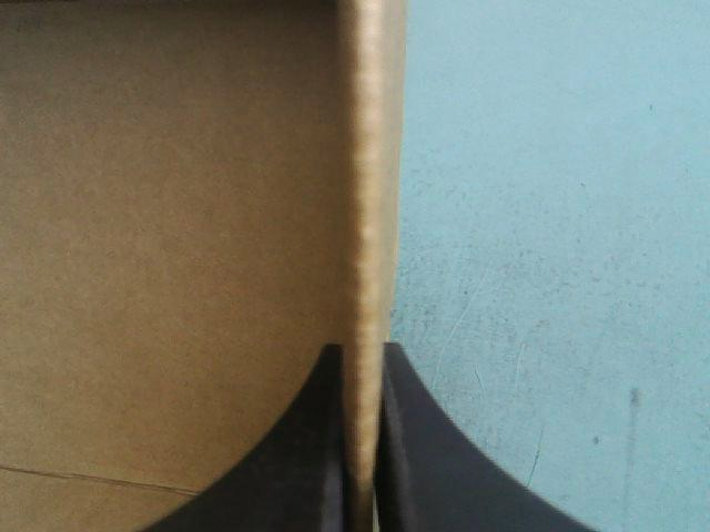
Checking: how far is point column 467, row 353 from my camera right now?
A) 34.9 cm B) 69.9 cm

A) 34.9 cm

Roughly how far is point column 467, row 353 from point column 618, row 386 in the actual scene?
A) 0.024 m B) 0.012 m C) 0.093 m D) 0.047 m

C) 0.093 m

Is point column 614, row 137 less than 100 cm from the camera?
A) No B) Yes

B) Yes

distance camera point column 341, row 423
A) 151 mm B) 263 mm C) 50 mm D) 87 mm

D) 87 mm

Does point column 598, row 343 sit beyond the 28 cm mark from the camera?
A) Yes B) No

A) Yes

